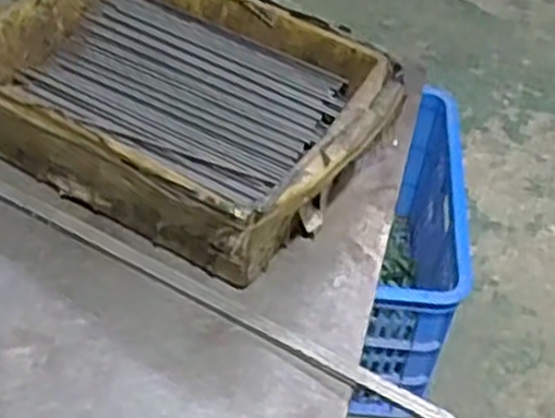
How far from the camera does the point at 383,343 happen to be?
1.130m

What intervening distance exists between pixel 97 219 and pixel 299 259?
13.0cm

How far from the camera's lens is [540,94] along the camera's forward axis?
5.712 feet

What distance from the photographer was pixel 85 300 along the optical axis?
0.509 m

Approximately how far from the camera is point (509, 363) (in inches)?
51.69

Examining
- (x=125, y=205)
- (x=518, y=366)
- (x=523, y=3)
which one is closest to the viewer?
(x=125, y=205)

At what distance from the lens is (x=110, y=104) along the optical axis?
1.874 feet

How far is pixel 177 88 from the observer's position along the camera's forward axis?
579 millimetres

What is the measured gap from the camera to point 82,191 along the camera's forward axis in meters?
0.545

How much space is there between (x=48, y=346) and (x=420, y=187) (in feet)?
3.132

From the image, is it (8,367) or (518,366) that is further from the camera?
(518,366)

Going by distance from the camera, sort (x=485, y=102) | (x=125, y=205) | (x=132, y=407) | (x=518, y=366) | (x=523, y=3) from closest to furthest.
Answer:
(x=132, y=407) < (x=125, y=205) < (x=518, y=366) < (x=485, y=102) < (x=523, y=3)

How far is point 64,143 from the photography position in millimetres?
504

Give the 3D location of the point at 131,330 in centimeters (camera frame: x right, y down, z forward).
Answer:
(-8.4, 6.9, 49.9)

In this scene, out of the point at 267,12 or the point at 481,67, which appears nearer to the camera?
the point at 267,12

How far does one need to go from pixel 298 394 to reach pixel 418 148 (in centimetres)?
93.5

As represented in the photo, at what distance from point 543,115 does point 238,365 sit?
132.1 centimetres

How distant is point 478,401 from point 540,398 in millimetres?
95

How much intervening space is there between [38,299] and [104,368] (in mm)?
61

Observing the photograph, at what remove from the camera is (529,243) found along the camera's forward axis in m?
1.472

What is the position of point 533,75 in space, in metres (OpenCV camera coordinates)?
(0.540, -0.280, 1.774)

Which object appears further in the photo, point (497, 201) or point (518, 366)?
point (497, 201)

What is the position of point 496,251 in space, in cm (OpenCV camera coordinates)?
(37.3, 7.2, 144.8)
